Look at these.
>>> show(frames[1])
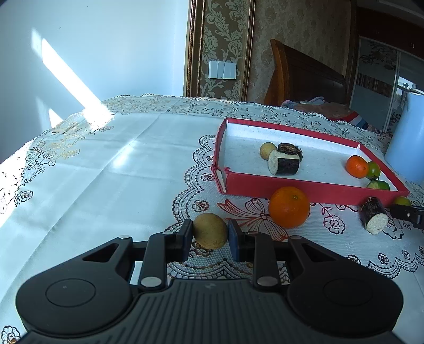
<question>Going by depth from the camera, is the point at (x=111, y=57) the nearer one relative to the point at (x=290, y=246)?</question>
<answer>Nope.</answer>
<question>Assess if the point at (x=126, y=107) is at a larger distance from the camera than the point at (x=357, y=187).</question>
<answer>Yep.</answer>
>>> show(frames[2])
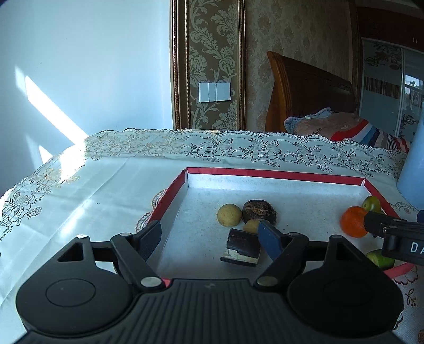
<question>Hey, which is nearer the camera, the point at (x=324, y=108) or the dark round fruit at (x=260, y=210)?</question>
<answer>The dark round fruit at (x=260, y=210).</answer>
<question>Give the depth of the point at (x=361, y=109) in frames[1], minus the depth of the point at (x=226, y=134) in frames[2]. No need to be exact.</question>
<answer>211 centimeters.</answer>
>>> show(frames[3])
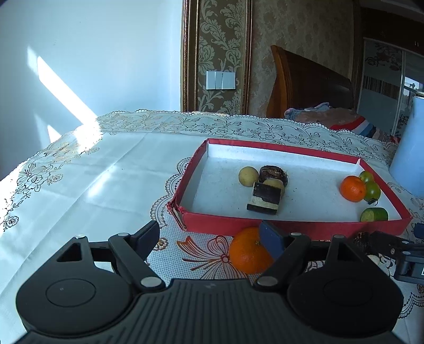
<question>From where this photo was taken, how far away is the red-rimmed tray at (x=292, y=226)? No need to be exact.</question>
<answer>18 centimeters.</answer>
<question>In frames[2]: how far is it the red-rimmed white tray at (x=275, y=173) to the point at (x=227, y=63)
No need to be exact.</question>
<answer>77 centimeters.</answer>
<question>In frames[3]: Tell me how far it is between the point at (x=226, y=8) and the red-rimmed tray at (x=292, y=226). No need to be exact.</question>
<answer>101 centimeters.</answer>
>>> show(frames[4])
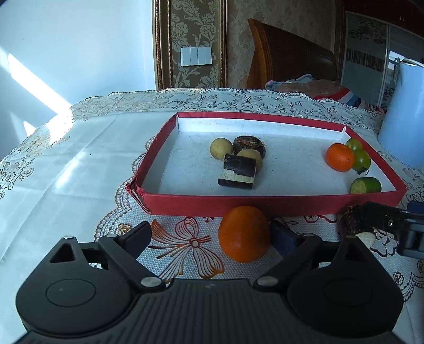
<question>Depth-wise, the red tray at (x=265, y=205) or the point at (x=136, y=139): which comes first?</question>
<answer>The red tray at (x=265, y=205).</answer>
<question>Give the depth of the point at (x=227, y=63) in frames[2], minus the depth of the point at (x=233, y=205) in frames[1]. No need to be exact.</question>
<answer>63 centimeters.</answer>
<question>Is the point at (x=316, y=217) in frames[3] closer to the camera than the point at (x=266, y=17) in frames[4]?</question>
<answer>Yep.</answer>
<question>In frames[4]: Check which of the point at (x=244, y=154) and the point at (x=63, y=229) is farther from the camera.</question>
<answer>The point at (x=244, y=154).</answer>
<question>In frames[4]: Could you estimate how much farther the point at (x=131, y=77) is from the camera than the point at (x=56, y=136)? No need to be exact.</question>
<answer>38 centimeters.</answer>
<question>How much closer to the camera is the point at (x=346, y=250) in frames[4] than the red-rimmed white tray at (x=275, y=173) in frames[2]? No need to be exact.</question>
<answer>22 centimeters.</answer>
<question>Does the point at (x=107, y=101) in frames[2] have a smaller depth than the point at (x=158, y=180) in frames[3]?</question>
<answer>Nope.</answer>
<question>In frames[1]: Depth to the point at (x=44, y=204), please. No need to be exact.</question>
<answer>18 centimeters.</answer>
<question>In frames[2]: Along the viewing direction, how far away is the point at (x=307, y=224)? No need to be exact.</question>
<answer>23 centimeters.</answer>
